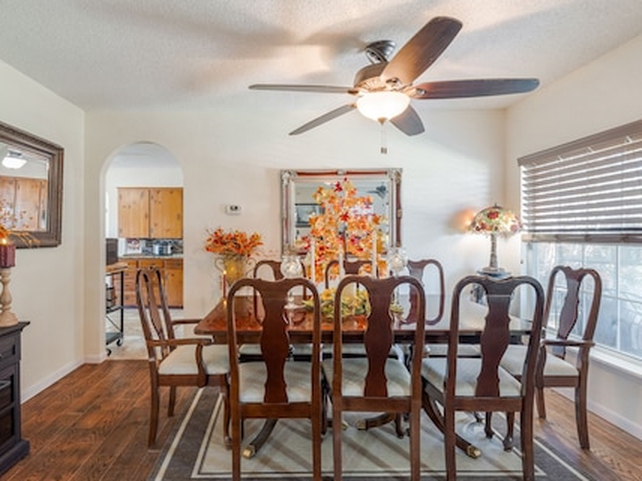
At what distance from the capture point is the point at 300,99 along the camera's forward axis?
3683 mm

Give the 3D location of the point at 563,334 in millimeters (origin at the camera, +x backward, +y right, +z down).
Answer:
(-2690, 1469, 579)

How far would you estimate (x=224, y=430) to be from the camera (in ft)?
8.27

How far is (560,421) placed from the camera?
9.50 feet

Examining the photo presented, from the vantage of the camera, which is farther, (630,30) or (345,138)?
(345,138)

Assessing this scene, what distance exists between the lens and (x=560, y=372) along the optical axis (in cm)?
249

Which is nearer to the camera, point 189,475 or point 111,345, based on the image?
point 189,475

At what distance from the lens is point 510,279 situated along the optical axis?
76.5 inches

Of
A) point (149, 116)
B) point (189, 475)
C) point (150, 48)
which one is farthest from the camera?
point (149, 116)

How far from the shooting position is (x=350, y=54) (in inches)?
108

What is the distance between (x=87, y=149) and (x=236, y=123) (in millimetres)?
1485

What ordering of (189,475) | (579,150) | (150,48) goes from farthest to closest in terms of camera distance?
(579,150), (150,48), (189,475)

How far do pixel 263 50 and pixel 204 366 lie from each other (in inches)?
79.2

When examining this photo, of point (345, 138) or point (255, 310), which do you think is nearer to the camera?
point (255, 310)

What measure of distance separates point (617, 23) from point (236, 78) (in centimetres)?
242

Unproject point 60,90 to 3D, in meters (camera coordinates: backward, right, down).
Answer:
(-3.22, -2.19, -1.26)

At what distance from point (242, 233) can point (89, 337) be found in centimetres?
181

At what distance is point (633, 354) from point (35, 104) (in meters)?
4.67

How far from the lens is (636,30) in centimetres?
263

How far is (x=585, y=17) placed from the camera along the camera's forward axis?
2428 millimetres

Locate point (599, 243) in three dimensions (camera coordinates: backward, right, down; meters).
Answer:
(-3.09, 1.93, 0.02)

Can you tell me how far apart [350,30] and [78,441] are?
2.96 meters

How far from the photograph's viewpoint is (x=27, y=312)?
2938mm
